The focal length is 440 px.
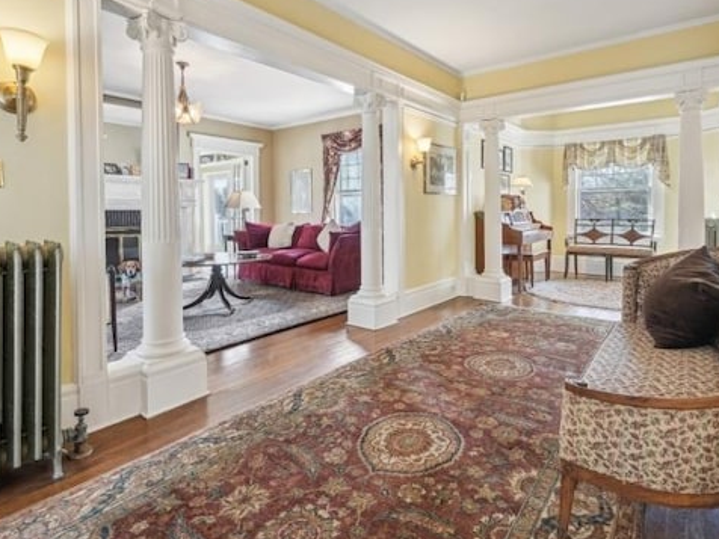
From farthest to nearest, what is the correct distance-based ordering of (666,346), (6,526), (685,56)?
(685,56), (666,346), (6,526)

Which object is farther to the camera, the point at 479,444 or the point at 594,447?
the point at 479,444

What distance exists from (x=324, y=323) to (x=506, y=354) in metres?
1.85

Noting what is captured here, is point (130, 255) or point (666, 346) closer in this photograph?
point (666, 346)

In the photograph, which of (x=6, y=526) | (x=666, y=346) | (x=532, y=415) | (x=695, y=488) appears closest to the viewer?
(x=695, y=488)

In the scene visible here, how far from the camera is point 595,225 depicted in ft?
23.9

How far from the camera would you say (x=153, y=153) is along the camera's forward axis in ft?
8.35

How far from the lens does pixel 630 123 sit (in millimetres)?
6696

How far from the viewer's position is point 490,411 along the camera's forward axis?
7.93ft

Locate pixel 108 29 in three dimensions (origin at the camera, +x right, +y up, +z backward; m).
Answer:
(-2.29, 2.21, -4.09)

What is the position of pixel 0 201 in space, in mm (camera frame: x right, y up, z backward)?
(-1579, 306, -2044)

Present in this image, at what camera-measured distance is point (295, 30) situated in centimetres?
324

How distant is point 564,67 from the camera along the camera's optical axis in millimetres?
4436

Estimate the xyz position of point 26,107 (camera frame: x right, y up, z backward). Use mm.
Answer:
(-1490, 731, -2051)

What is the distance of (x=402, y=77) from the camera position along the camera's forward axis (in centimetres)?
432

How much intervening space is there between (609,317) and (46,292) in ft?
15.0

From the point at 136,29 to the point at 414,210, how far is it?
9.95 feet

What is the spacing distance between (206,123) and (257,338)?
5.16 metres

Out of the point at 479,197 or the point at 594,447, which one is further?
the point at 479,197

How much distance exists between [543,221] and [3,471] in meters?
7.72

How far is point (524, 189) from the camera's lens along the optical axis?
7.48m

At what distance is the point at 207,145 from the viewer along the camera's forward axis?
781cm

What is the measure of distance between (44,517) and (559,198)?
790 centimetres
